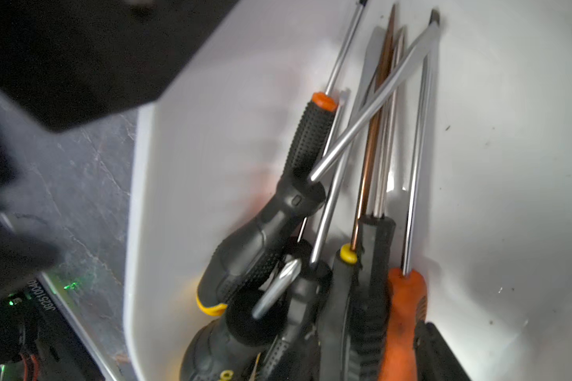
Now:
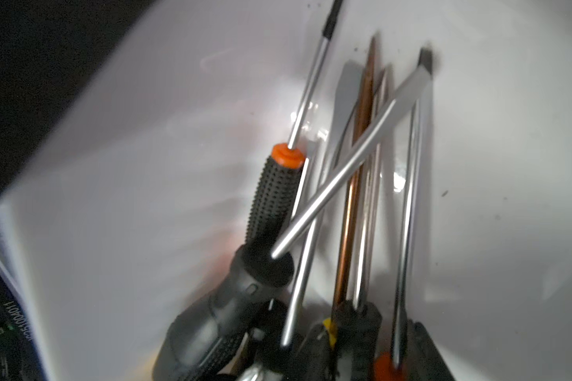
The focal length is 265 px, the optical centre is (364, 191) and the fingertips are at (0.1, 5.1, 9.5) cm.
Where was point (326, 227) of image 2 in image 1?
[350, 166]
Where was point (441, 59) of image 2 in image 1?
[446, 20]
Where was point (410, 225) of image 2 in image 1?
[419, 156]
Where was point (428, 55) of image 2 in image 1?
[437, 16]
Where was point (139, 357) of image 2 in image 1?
[186, 278]
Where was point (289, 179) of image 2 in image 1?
[325, 119]
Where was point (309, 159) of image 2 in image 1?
[341, 105]
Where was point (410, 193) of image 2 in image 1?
[419, 129]
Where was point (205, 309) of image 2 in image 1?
[251, 226]
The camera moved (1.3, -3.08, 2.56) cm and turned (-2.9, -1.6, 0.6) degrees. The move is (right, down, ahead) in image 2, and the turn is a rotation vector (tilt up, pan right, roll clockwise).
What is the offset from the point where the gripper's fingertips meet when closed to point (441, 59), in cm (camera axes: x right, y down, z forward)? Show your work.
In image 1: (446, 20)
Lens distortion: small, but non-square pixels can throw off triangulation
Depth by eye ≈ 8.8 cm
Right of the camera ≈ 2.6 cm
Down from the camera ≈ -4.1 cm
Offset = (right, down, depth) - fingertips = (2.6, -4.1, 8.8) - (0.1, 5.1, 9.5) = (2.5, -9.2, -0.7) cm
Would closing now pinch that exact spot? no
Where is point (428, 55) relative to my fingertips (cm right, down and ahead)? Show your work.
In image 1: (437, 16)
Lens distortion: small, but non-square pixels can throw off triangulation
Depth by eye ≈ 8.8 cm
Right of the camera ≈ 2.1 cm
Down from the camera ≈ -4.2 cm
Offset = (right, down, depth) - fingertips = (2.1, -4.2, 8.8) - (0.1, 5.1, 9.5) = (2.0, -9.3, -0.7) cm
Would closing now pinch that exact spot? no
